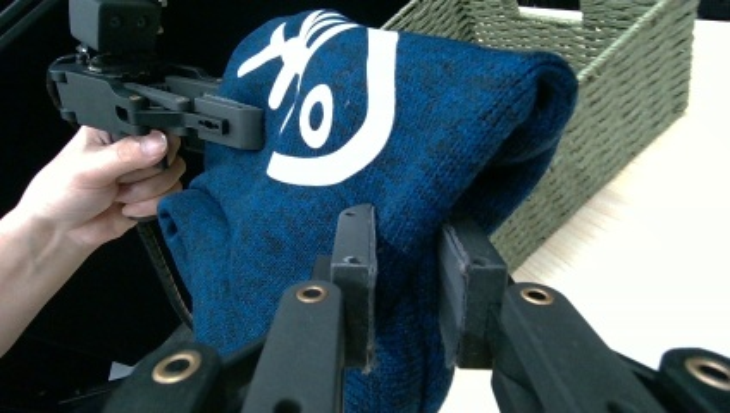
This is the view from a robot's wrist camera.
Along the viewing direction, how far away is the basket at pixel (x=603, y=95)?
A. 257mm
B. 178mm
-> A
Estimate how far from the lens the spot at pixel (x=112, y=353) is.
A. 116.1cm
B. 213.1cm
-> A
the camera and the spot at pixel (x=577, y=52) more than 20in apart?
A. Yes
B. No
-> B
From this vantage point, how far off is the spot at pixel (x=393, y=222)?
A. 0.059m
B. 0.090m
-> B
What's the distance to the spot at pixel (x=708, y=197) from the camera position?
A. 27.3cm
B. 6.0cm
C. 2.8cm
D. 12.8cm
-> A
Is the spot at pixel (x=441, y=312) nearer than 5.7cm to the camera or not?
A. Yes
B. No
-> B
